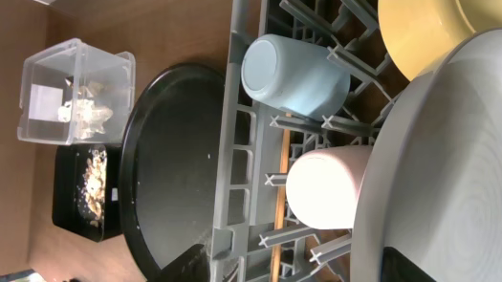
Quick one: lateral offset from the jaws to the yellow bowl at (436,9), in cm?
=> Best guess: 8.1cm right.
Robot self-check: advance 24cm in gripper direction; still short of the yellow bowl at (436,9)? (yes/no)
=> no
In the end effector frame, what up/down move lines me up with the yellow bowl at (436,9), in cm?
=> Just 7.0cm up.
